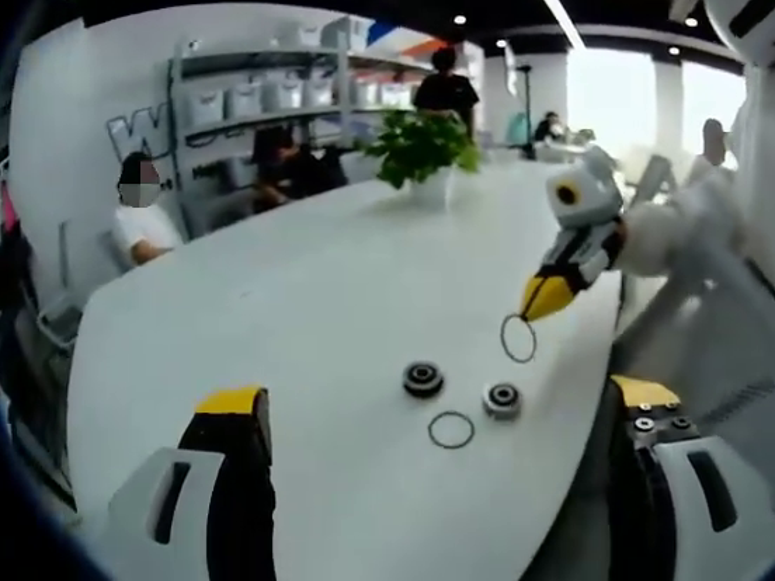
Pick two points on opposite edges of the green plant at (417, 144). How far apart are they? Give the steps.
Actual size ≈ 30.9 cm
Opposite edges: (369, 155), (467, 134)
Size in the image = sqrt((467 - 369)^2 + (155 - 134)^2) = 100 px
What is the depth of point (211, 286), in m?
0.53
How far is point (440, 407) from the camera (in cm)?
28.0
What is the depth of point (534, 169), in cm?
159.8
